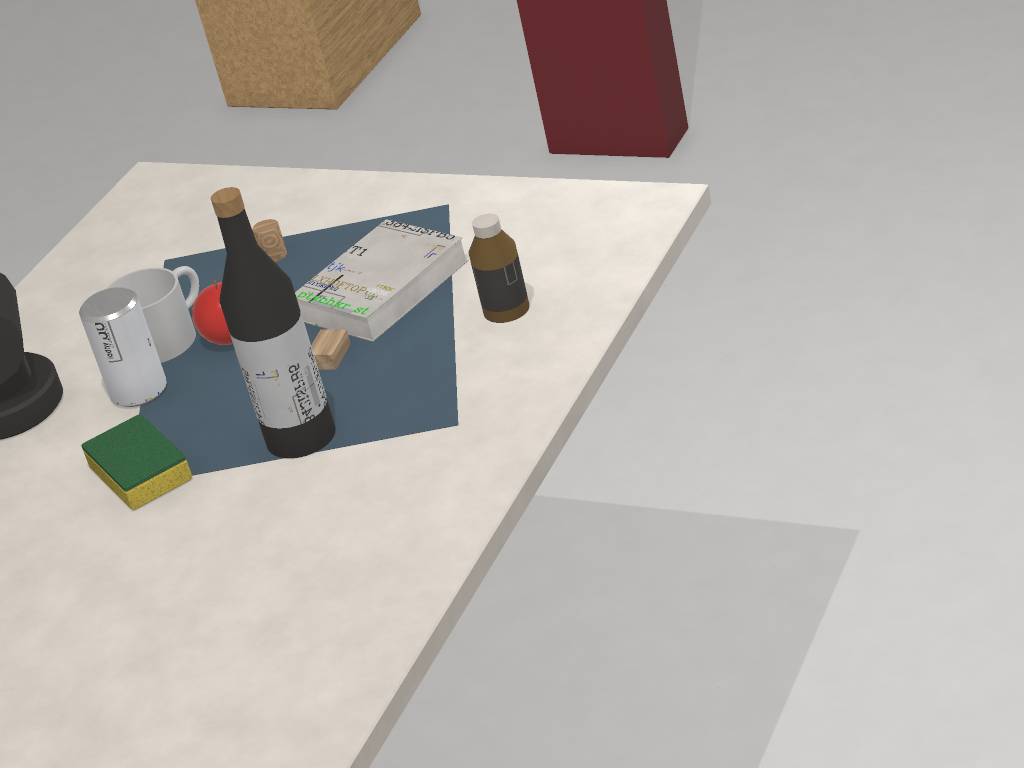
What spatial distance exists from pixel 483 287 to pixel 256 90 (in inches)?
104.00

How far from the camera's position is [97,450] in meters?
2.345

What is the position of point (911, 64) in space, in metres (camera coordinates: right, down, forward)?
(0.825, -0.660, 4.550)

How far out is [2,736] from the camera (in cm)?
204.4

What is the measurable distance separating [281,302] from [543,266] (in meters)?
0.415

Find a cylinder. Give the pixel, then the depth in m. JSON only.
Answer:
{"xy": [270, 239], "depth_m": 2.645}

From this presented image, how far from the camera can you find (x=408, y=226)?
8.539ft

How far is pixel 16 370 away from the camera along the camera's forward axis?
95.60 inches

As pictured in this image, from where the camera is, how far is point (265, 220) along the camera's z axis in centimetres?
266.5

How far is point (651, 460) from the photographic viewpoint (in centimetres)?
362.5

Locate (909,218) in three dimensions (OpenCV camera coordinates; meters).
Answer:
(0.734, -0.306, 4.071)

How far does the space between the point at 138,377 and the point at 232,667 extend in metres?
0.489

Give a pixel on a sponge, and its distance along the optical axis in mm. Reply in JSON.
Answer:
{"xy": [136, 461], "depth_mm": 2313}

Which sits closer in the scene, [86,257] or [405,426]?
[405,426]

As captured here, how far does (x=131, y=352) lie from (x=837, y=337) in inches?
66.87

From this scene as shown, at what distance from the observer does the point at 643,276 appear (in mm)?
2473

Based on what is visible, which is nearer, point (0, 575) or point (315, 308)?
point (0, 575)

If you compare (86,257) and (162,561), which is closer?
(162,561)

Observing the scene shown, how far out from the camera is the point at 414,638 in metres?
2.042
